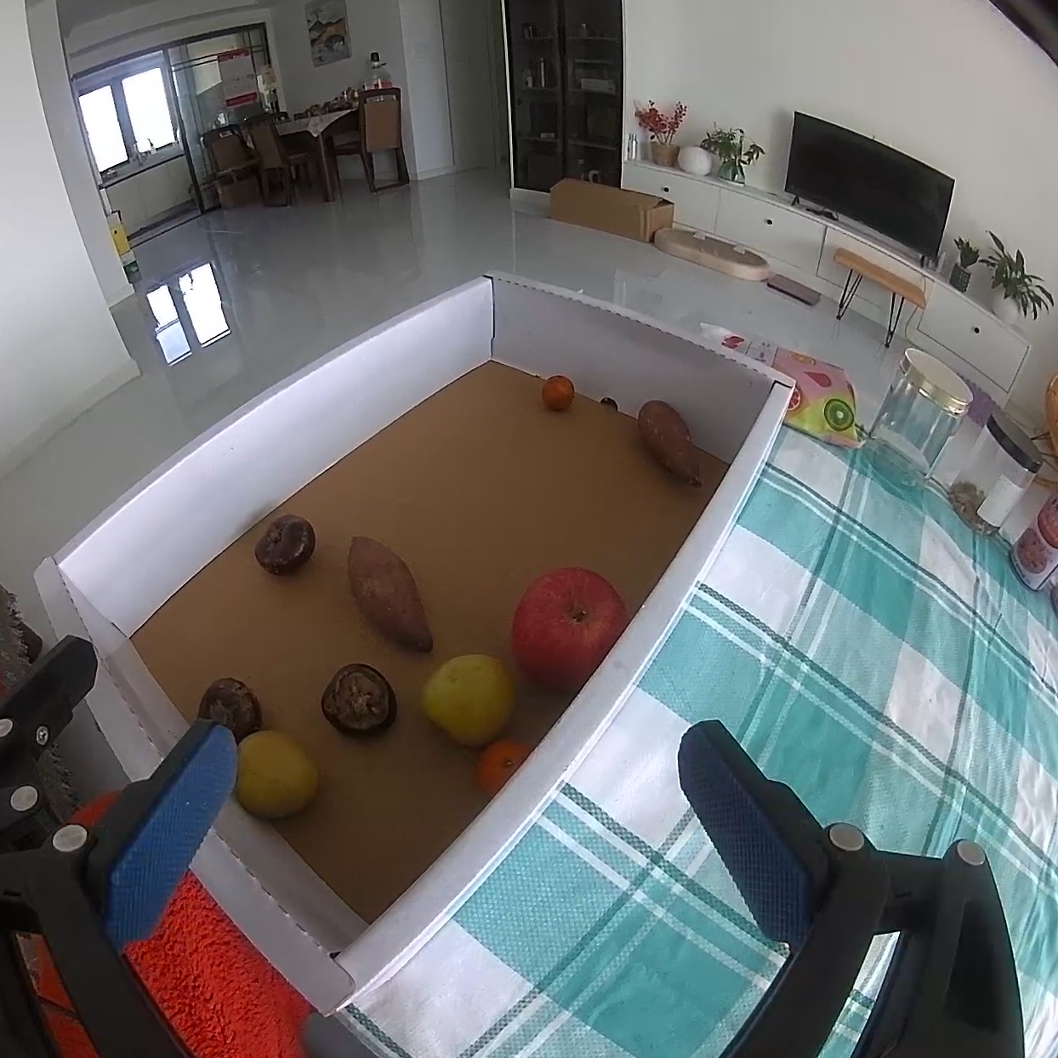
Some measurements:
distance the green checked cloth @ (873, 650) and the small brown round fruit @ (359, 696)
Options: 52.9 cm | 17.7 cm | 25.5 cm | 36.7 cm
36.7 cm
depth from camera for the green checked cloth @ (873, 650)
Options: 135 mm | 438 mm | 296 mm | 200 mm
296 mm
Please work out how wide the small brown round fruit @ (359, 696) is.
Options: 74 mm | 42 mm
42 mm
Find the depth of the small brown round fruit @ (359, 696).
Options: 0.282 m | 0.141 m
0.282 m
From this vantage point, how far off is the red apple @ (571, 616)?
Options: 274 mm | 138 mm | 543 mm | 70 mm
274 mm
